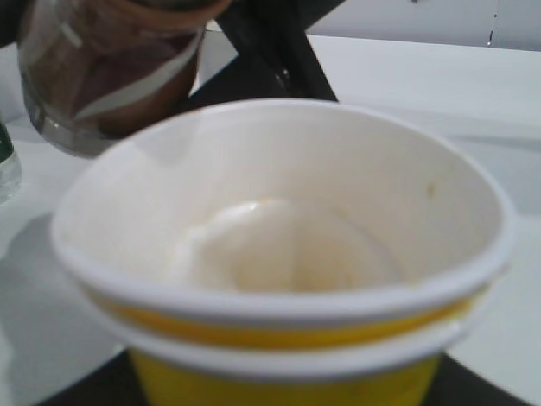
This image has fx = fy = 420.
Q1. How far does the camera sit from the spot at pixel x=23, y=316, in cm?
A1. 18.9 centimetres.

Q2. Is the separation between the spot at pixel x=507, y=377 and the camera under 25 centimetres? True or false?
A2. True.

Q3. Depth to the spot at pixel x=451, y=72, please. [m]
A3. 0.460 metres.

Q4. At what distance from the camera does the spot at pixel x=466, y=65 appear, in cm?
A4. 47.8 centimetres.

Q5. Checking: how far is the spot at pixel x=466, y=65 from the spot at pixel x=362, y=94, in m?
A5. 0.155 metres.

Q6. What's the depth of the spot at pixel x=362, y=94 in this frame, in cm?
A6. 41.2 centimetres.

